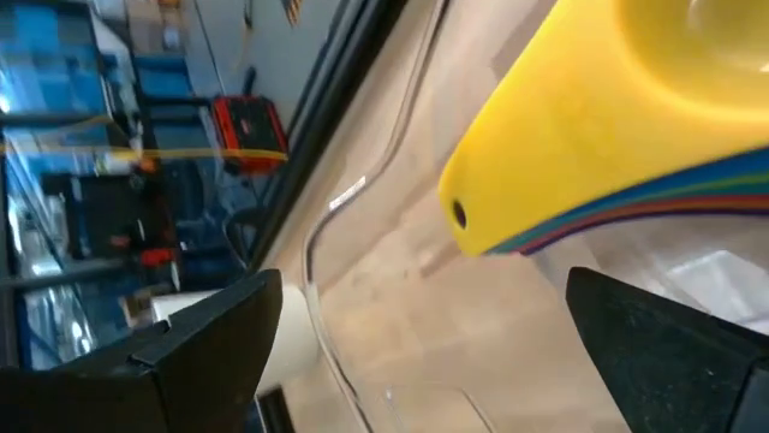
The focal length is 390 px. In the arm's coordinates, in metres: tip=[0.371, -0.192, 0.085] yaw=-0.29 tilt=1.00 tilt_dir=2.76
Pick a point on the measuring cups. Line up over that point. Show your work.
Measuring cups: at (577, 134)
Going straight down, the gripper lands at: (605, 230)
Offset right in the picture ≈ 0.030 m (measured in the arm's xy plane; from this camera angle, the point appears left of the landing spot)
Offset up in the picture ≈ 0.041 m
Picture right, in the arm's axes = (cos(yaw), sin(yaw)) = (cos(-0.29), sin(-0.29)) = (0.958, -0.286)
Picture up, in the arm's axes = (-sin(yaw), cos(yaw)) = (0.286, 0.958)
Move = offset right × picture right + offset up × picture up = 0.030 × (0.958, -0.286) + 0.041 × (0.286, 0.958) = (0.040, 0.031) m
Goal = tip + move = (0.371, -0.192) + (0.040, 0.031) = (0.411, -0.161) m
Length of the move = √(0.040² + 0.031²) = 0.051 m
Already lined up (within 0.02 m)? 0.051 ≥ 0.02, so no
